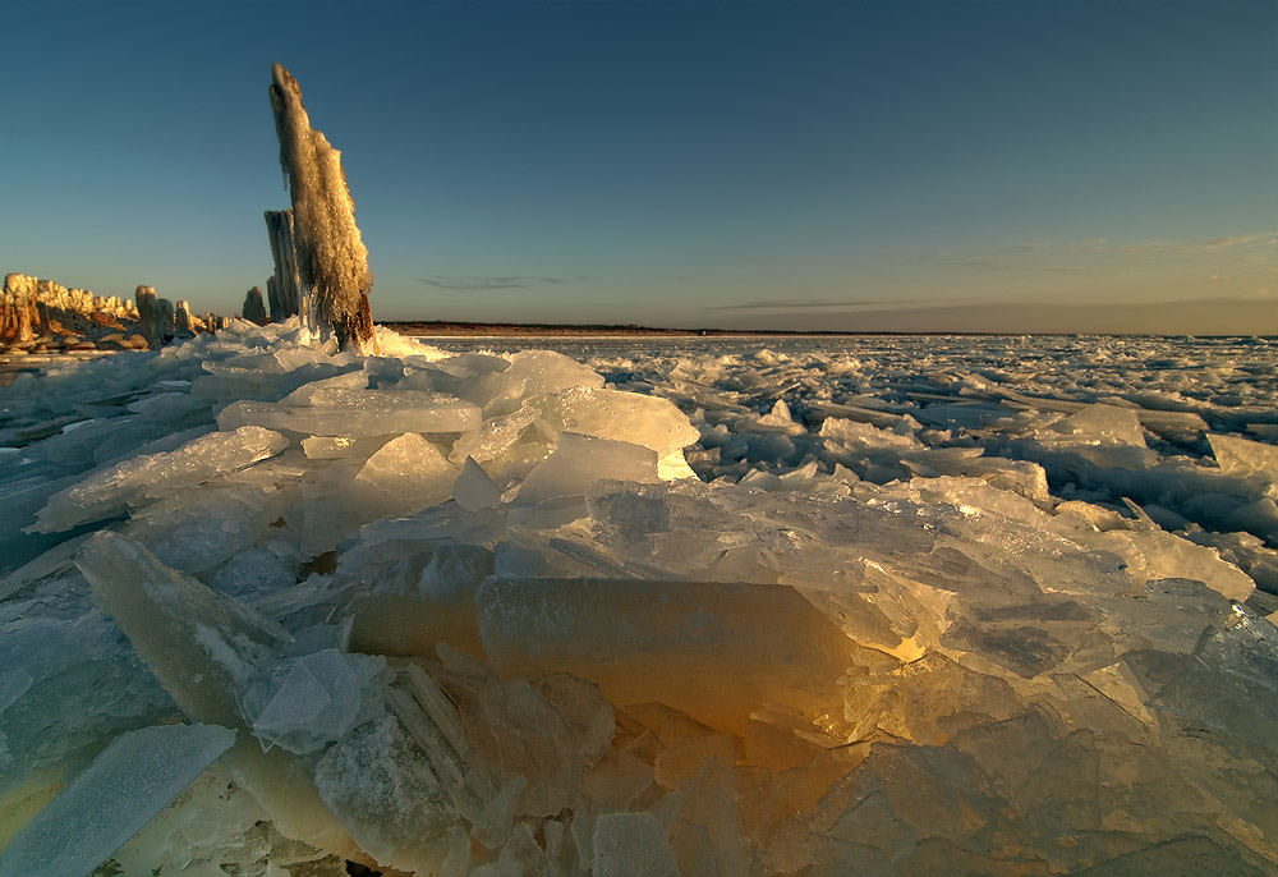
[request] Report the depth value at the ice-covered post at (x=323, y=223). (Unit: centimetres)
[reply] Around 366.9 cm
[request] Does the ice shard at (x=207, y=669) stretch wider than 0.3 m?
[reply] No
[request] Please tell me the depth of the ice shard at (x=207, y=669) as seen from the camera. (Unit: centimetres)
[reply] Around 86.3 cm
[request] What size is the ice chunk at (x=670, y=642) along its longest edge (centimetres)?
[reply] Around 44.1 cm
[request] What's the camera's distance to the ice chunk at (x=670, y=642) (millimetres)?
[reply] Around 883 mm
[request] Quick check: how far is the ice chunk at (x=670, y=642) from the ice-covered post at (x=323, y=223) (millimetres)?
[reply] Around 3463 mm
